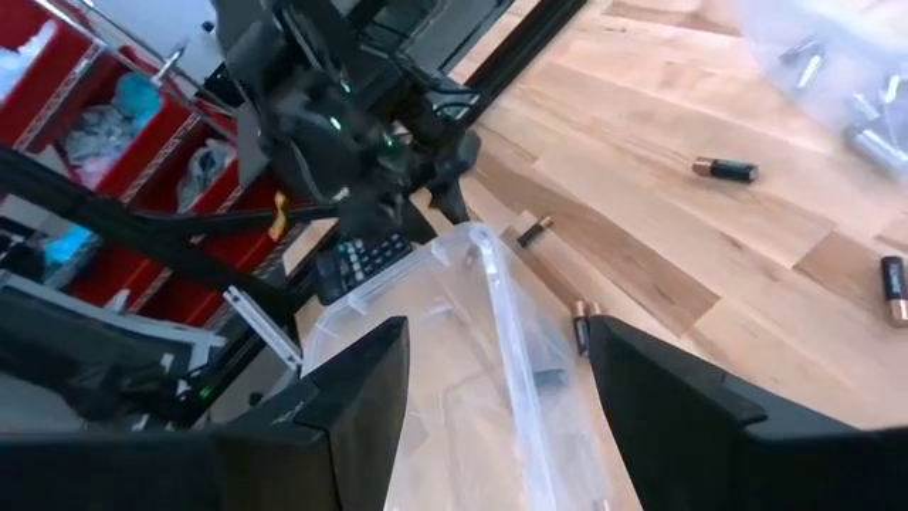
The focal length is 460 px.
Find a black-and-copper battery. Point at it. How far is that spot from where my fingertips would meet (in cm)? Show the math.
Where the fingertips would meet: pixel (507, 336), depth ≈ 10.9 cm
Black-and-copper battery: pixel (724, 169), depth ≈ 37.5 cm
Forward = object depth - fingertip depth = 37.5 - 10.9 = 26.6 cm
Right of the fingertips ≈ 20.3 cm
Down from the fingertips ≈ -9.0 cm
Straight-line distance = sqrt(forward^2 + right^2 + down^2) = sqrt(26.6^2 + 20.3^2 + (-9.0)^2) = 34.7 cm
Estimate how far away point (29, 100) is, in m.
1.723
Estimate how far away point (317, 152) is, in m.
0.353
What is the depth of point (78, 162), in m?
1.928
